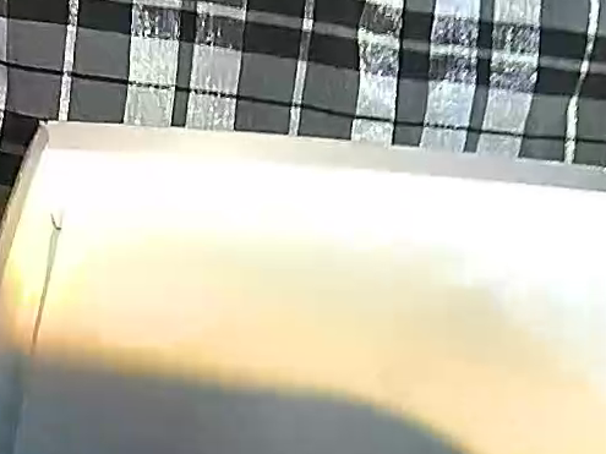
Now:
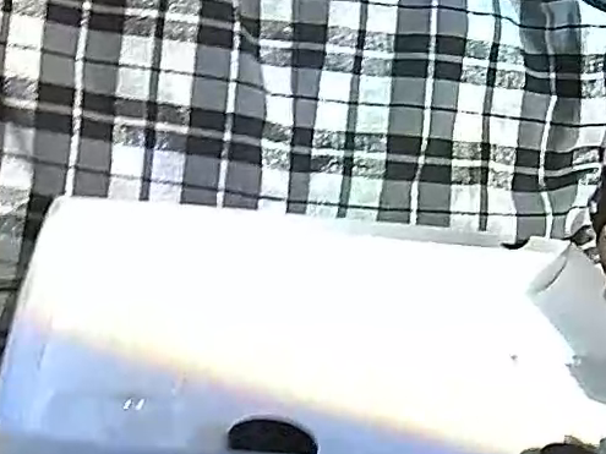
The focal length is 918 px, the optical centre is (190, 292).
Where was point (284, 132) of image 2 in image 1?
[391, 19]
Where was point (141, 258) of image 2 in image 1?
[170, 220]
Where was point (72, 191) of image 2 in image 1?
[68, 111]
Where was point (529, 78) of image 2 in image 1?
out of view
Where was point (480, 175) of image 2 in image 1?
out of view
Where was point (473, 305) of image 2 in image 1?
out of view
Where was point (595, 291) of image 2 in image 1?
out of view
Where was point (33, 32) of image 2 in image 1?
out of view
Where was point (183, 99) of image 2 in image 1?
out of view
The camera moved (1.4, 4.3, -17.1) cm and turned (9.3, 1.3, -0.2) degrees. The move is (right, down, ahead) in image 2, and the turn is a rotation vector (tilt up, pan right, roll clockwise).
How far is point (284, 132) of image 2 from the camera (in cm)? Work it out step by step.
Same point in image 1: (391, 19)
Lens distortion: too large to triangulate
Estimated depth ≈ 50.9 cm
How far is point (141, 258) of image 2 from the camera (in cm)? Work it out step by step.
Same point in image 1: (170, 220)
Lens distortion: small
Without the rotation = (170, 220) rotated by (-9.3, -1.3, 0.2) degrees = (149, 369)
Parallax in y = 369 - 258 = 111 px
Pixels from centre = 369 - 292 = 77 px
Depth = (focal length × move down - pixels from centre × move ahead) / parallax = (918 × 4.3 - 77 × (-17.1)) / 111 = (3947.4 - (-1316.7)) / 111 = 5264.1 / 111 = 47.4 cm
